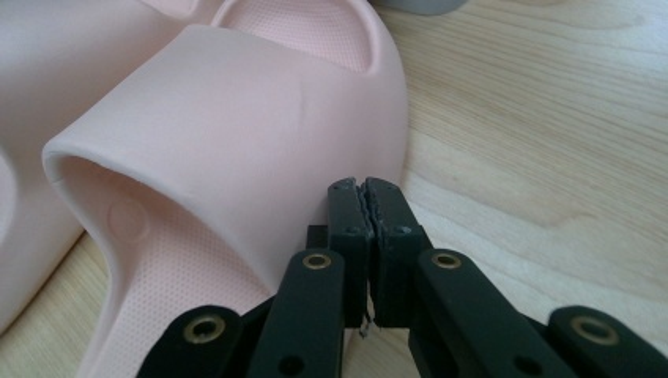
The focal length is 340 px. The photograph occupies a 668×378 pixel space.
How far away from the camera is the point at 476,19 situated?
0.17 m

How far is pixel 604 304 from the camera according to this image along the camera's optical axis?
119mm

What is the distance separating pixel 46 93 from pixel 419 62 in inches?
6.70

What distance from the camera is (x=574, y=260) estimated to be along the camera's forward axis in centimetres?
12.6

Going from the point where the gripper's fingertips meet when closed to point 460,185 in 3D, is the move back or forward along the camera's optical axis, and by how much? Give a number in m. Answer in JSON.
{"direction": "forward", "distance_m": 0.033}

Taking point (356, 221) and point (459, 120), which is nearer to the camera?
point (356, 221)

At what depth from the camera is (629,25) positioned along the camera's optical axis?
6.02 inches

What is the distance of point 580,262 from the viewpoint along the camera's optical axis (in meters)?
0.12

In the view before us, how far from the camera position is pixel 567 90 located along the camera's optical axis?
0.489ft

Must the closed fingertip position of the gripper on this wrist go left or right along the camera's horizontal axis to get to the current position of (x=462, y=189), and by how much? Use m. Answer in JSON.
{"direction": "right", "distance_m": 0.046}

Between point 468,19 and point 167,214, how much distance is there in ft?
0.56

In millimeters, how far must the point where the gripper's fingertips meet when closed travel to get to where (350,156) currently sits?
18

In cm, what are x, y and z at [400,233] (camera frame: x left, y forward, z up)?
(-1.5, 7.7, -1.0)

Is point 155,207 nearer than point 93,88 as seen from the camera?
Yes

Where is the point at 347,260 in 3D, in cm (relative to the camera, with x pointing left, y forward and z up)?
(-0.3, 7.8, -1.6)

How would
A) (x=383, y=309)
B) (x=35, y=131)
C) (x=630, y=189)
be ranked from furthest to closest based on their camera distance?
(x=35, y=131), (x=630, y=189), (x=383, y=309)

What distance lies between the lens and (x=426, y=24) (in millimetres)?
179

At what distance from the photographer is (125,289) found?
14.0cm

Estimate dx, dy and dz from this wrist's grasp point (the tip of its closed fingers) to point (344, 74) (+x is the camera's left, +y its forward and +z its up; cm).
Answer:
(0.5, 0.5, 4.5)

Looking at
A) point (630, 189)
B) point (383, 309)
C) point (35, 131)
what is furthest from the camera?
point (35, 131)

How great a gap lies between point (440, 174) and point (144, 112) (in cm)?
11.4

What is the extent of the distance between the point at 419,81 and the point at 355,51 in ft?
0.13

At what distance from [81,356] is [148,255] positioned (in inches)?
2.67

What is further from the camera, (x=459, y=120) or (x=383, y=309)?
(x=459, y=120)

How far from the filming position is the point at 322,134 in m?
0.10

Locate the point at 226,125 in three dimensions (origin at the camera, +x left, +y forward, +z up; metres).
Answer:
(0.027, 0.088, 0.016)

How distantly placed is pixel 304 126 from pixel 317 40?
0.08m
